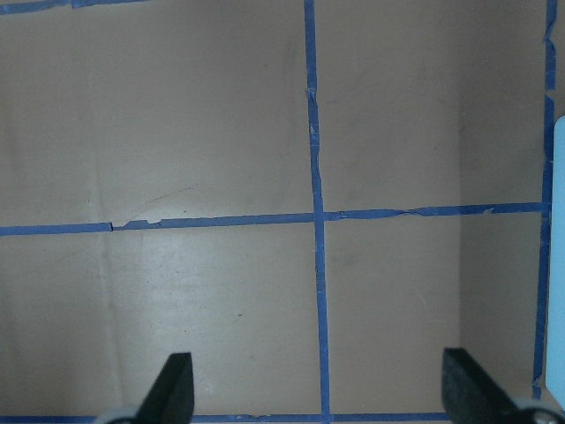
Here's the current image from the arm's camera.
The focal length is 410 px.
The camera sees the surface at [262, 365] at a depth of 475 mm.
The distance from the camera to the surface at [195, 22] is 421 mm.
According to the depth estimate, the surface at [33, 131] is 450 mm from the camera.
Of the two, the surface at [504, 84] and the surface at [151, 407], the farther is the surface at [504, 84].
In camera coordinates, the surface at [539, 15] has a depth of 397 mm.
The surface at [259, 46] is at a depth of 420 mm.
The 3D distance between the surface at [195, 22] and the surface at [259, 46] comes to 71 mm.
